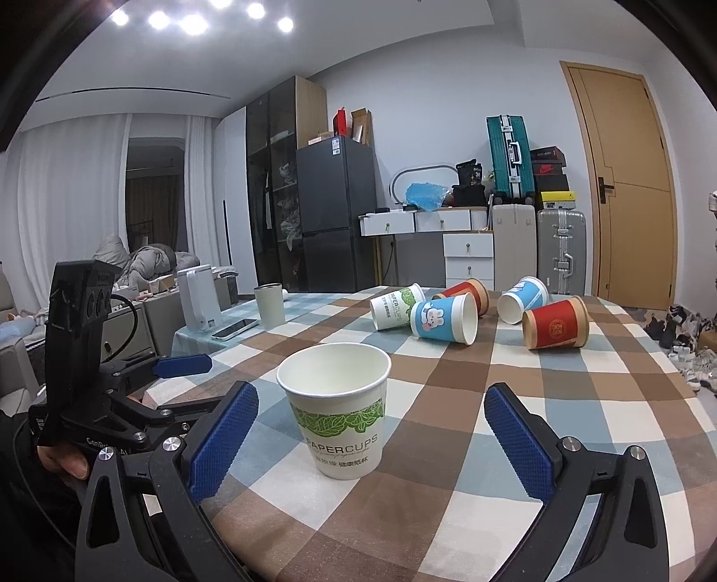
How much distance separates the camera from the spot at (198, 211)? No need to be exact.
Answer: ~268 cm
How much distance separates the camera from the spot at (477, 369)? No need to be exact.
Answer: ~30 cm
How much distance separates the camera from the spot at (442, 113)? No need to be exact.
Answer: ~190 cm
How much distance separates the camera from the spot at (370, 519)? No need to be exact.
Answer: ~13 cm
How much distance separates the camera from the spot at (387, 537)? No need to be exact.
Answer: ~12 cm
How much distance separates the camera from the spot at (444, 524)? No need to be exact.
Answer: ~12 cm
